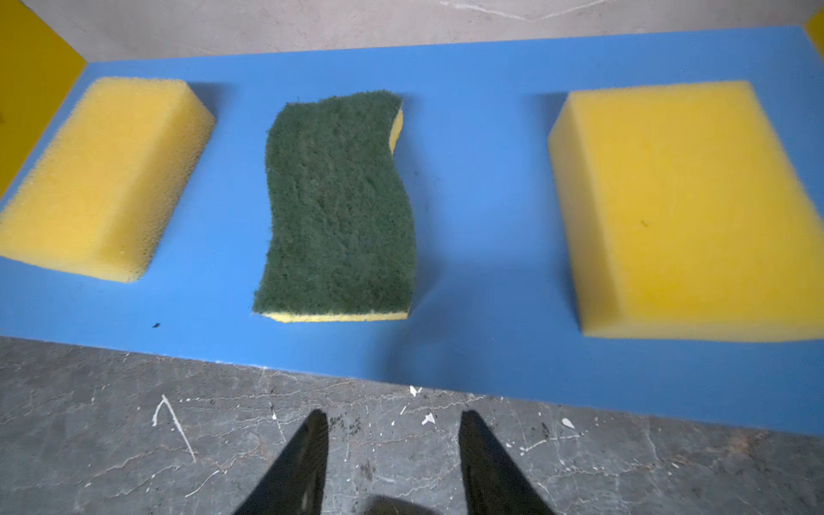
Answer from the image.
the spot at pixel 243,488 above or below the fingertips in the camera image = Below.
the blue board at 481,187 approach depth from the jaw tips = 0.09 metres.
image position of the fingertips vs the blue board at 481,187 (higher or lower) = Lower.
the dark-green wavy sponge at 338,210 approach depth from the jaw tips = 0.07 metres.
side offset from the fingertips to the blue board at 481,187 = Right: 0.05 metres.
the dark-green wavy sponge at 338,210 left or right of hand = Left.
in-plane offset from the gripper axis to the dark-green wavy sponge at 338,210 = Left: 0.02 metres, up: 0.05 metres.
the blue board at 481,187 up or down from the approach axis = Up.
